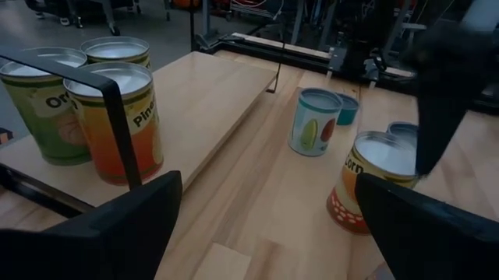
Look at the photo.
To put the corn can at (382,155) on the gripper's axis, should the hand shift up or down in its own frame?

down

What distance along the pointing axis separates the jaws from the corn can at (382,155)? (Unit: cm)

13.0

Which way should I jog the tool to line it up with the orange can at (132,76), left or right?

left

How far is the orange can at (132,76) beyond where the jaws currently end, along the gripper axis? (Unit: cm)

13.5

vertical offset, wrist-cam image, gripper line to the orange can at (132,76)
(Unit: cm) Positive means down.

-3.4

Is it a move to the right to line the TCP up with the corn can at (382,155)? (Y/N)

Y

